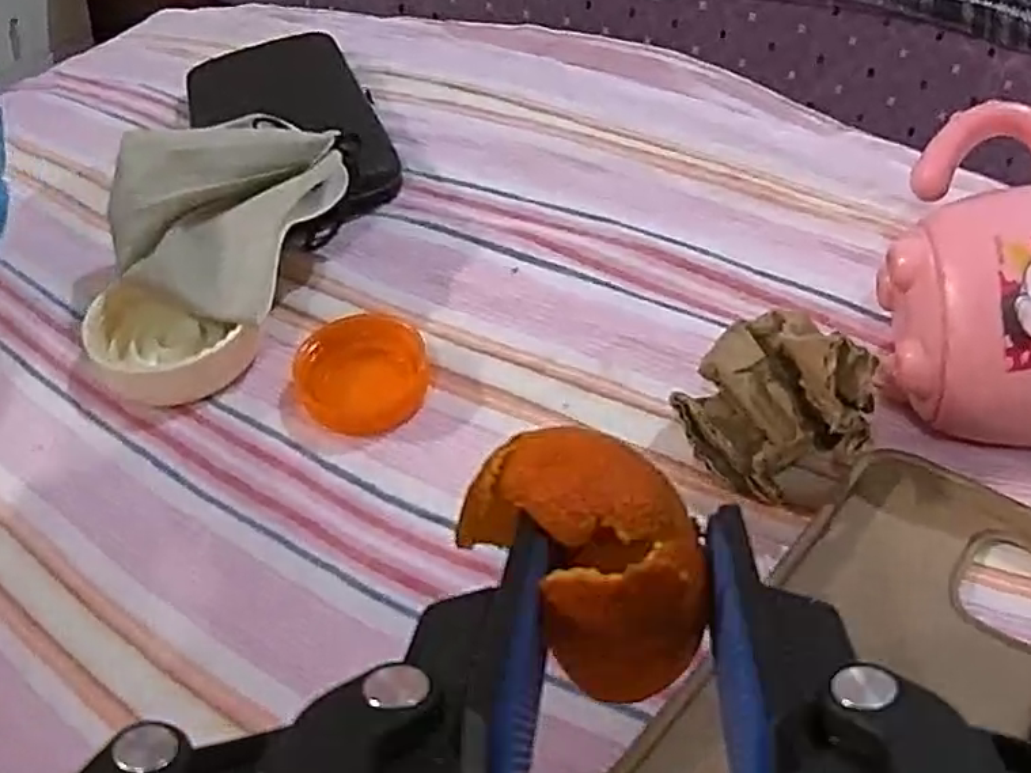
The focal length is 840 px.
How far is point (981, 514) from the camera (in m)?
0.206
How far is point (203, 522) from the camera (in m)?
0.193
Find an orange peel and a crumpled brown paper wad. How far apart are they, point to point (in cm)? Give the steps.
Orange peel: at (609, 575), depth ≈ 10.5 cm
Crumpled brown paper wad: at (777, 408), depth ≈ 21.2 cm
Gap in the image plane ≈ 4.2 cm
Depth gap = 21.2 - 10.5 = 10.7 cm
Straight-line distance = √(gap in the image plane² + depth gap²) = √(4.2² + 10.7²) = 11.5 cm
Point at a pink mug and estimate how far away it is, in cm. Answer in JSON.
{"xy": [1024, 309], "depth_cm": 19.7}
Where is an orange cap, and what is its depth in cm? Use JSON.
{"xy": [363, 372], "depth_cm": 23.6}
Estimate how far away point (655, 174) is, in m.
0.322
